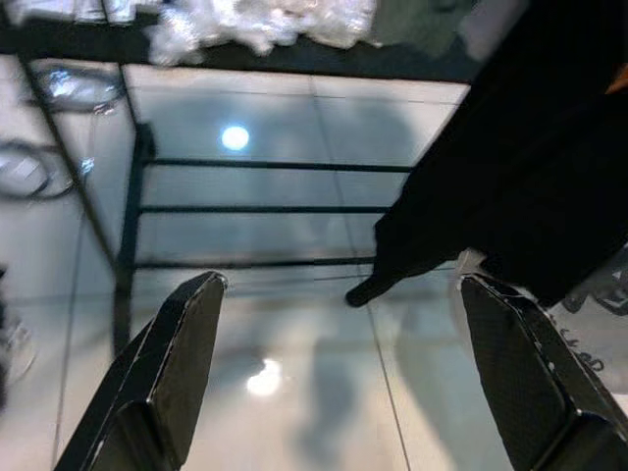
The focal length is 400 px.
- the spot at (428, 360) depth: 77.5 centimetres.
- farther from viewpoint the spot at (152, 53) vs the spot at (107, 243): The spot at (152, 53).
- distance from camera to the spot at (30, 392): 59.7 centimetres.
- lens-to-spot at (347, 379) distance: 72.2 centimetres.
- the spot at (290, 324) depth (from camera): 75.0 centimetres.
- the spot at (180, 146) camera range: 82.5 centimetres.
